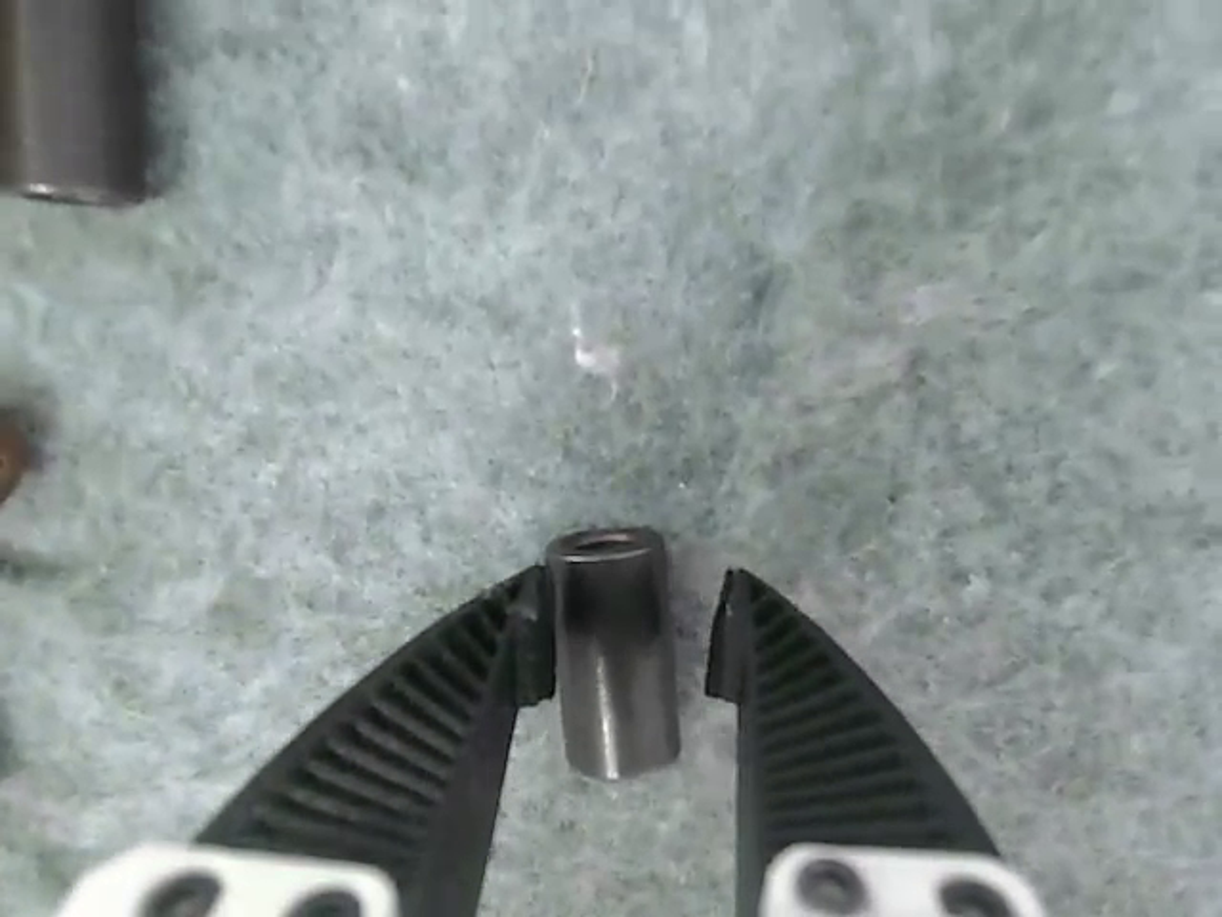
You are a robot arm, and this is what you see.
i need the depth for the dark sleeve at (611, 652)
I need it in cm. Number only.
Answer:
12.0
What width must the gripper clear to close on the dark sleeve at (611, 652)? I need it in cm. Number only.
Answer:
1.7
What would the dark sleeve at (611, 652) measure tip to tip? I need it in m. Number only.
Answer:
0.035
